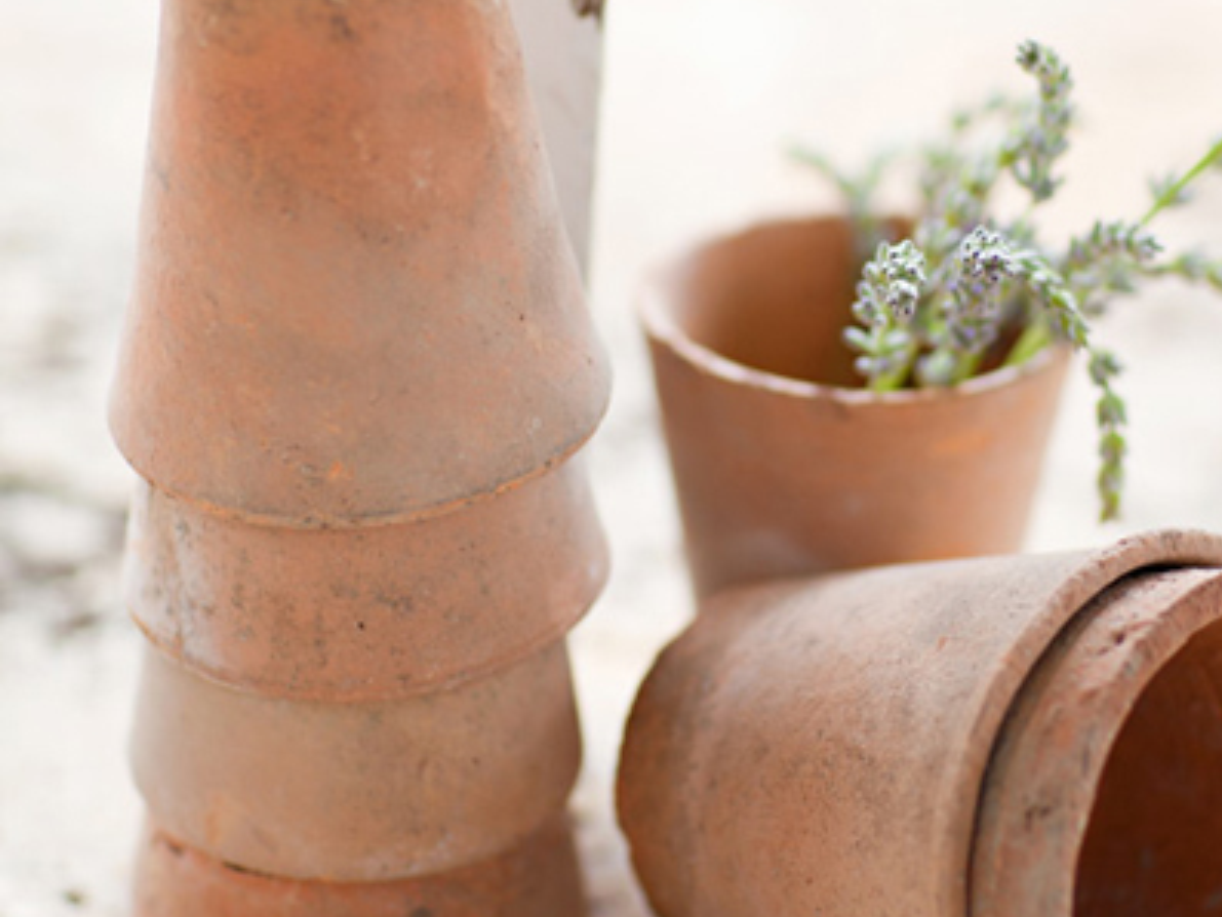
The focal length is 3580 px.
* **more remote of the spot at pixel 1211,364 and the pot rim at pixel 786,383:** spot at pixel 1211,364
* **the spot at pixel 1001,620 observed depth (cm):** 57.9
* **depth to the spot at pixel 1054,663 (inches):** 22.5
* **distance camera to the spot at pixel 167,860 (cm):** 63.6
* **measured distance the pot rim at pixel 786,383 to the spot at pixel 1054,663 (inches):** 4.1
